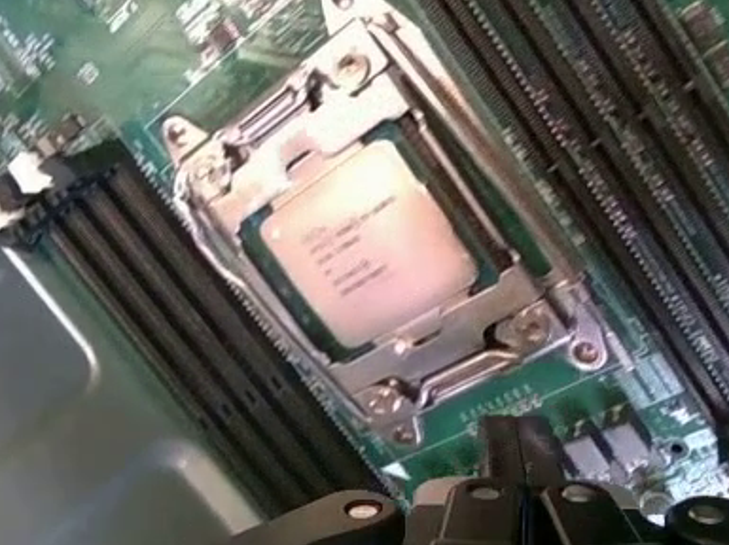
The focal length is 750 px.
Operator: Who's closer to the camera, the green motherboard seen at (705,0) or the cpu seen at (364,243)?
(a) the cpu
(b) the green motherboard
Robot: (b)
Operator: Which is closer: the point at (574,63), the point at (298,409)?
(a) the point at (298,409)
(b) the point at (574,63)
Robot: (b)
Operator: Measure how far the green motherboard seen at (705,0) and the cpu seen at (364,243) are from each other.
(a) 123 mm
(b) 87 mm
(c) 61 mm
Robot: (b)
Operator: Guess how far the point at (703,341) is from the lens.
(a) 152 mm
(b) 90 mm
(c) 255 mm
Robot: (a)
Operator: How far away from the viewer does the point at (146,133) sit?
(a) 406 mm
(b) 91 mm
(c) 192 mm
(d) 43 mm
Robot: (c)
Operator: What depth would a depth sensor at the camera report for the point at (402,16)?
(a) 152 mm
(b) 517 mm
(c) 953 mm
(d) 281 mm
Robot: (a)
Operator: For this image, determine the depth of the point at (478,309).
(a) 319 mm
(b) 167 mm
Robot: (b)
